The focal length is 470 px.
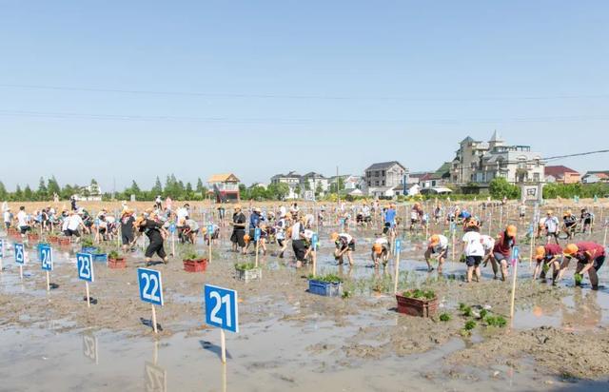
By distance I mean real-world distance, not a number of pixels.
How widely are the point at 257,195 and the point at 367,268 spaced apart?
185 ft

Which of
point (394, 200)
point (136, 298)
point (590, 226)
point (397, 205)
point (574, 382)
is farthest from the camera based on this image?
point (394, 200)

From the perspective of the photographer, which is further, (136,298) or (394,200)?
(394,200)

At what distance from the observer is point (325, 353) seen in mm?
7371

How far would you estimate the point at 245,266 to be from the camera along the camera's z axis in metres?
12.9

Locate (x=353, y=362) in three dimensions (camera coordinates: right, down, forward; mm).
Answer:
(727, 2462, 6984)

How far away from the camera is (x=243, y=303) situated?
10547 mm

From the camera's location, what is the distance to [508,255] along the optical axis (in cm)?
1303

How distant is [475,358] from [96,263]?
42.3 ft

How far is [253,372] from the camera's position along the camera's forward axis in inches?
260

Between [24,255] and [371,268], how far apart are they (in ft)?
33.3

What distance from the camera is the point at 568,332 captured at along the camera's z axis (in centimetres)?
825

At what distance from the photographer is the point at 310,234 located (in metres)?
15.1

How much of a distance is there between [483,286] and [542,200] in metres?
54.0

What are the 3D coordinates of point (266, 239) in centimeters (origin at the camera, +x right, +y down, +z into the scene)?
(-185, 213, 2316)

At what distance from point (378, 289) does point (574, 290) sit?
4874 mm

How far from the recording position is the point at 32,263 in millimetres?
16641

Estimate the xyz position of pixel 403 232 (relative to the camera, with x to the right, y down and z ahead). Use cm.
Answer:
(601, 222, 2848)

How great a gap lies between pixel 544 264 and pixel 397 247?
4.51m

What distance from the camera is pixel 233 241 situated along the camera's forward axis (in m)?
18.8

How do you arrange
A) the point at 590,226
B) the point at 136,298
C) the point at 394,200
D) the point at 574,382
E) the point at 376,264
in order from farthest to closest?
1. the point at 394,200
2. the point at 590,226
3. the point at 376,264
4. the point at 136,298
5. the point at 574,382

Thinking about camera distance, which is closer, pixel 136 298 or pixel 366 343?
pixel 366 343

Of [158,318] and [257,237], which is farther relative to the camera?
[257,237]
